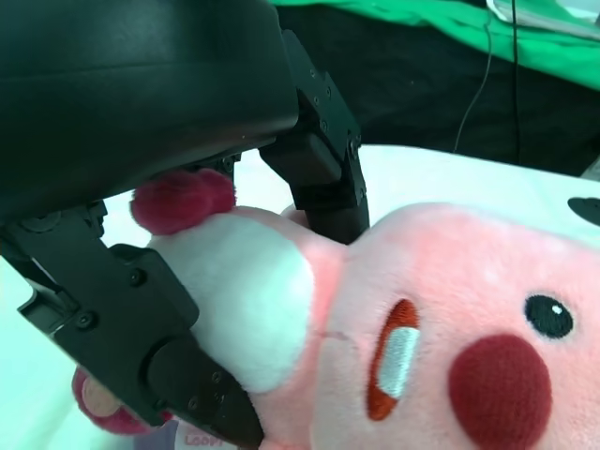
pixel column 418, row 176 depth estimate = 420 mm.
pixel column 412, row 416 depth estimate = 78 mm.
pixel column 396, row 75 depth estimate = 680 mm.
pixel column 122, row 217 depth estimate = 298 mm.
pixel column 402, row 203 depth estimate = 371 mm.
